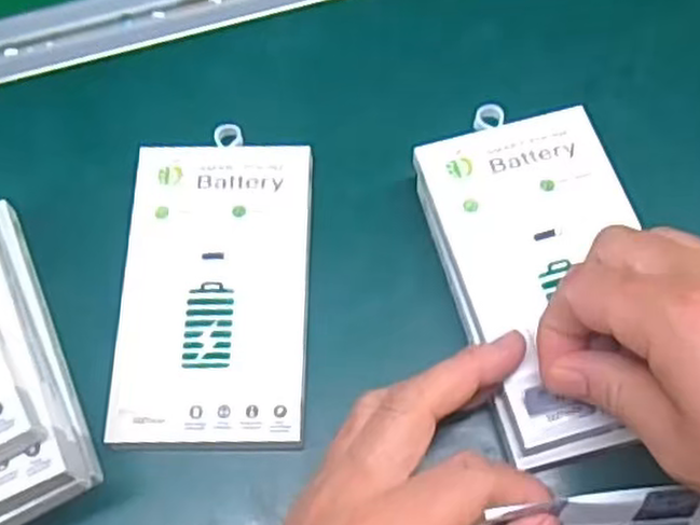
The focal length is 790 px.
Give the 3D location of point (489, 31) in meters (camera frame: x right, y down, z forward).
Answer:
(0.071, -0.118, 0.402)

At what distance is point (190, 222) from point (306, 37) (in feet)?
0.407

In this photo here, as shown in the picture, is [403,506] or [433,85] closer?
[403,506]

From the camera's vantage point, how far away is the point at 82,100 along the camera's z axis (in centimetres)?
38.9

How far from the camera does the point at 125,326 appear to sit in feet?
1.078

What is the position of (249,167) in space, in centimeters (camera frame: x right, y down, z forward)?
(-4.5, -4.3, 35.8)

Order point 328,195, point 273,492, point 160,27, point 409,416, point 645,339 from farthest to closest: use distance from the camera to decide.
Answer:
point 160,27, point 328,195, point 273,492, point 409,416, point 645,339

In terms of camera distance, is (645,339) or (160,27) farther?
(160,27)

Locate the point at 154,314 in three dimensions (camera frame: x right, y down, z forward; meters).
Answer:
(-0.081, 0.021, 0.329)

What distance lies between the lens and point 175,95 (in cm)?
38.8

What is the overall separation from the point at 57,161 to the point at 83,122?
0.025 meters

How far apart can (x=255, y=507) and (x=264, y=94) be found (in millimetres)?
194

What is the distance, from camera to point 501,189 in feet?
1.087

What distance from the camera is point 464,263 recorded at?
31.8 centimetres

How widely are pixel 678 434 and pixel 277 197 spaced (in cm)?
19.0

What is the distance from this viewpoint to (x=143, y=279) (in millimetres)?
336

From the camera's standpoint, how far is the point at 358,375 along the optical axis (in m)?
0.336

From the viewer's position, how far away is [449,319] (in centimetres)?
34.3

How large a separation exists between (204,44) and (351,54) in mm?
76

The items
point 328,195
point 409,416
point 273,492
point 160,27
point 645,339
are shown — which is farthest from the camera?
point 160,27

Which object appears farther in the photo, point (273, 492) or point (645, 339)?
point (273, 492)

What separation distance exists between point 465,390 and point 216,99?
0.195 m

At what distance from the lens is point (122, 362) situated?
323 mm
